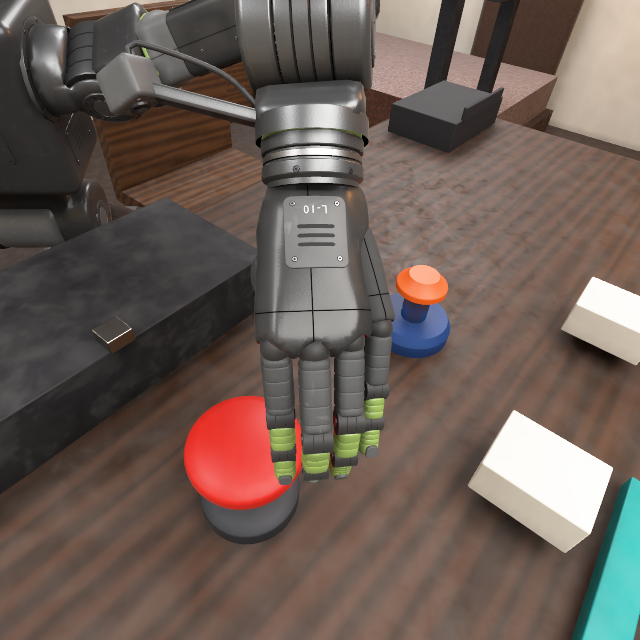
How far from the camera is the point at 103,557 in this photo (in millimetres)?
411

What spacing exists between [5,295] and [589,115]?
3916mm

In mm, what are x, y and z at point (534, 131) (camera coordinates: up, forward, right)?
(518, 1219, 590)

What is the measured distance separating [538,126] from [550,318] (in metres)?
2.963

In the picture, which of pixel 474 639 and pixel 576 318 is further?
pixel 576 318

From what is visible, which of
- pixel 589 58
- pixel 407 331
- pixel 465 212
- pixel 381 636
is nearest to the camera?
pixel 381 636

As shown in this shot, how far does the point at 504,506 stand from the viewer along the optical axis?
43.1cm

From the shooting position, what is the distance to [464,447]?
513 millimetres

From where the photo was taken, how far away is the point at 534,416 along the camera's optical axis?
0.549 metres

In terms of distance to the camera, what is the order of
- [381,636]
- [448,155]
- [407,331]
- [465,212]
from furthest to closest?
1. [448,155]
2. [465,212]
3. [407,331]
4. [381,636]

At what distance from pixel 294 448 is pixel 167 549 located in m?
0.247

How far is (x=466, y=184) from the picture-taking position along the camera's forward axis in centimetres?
97.6

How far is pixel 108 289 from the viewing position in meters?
0.539

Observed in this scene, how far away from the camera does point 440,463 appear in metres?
0.497

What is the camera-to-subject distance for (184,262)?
0.584 m

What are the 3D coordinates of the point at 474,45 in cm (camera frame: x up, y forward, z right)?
(205.3, 331.8, 115.5)

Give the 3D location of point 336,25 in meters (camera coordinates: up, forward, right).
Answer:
(0.146, 0.220, 0.008)

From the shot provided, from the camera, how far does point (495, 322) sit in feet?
2.185

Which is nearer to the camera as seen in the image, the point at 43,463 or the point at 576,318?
the point at 43,463

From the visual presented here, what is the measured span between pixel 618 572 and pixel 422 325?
0.330m

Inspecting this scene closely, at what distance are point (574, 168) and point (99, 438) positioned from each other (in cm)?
114.2

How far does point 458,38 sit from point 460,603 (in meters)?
4.154

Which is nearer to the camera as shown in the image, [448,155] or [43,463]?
[43,463]
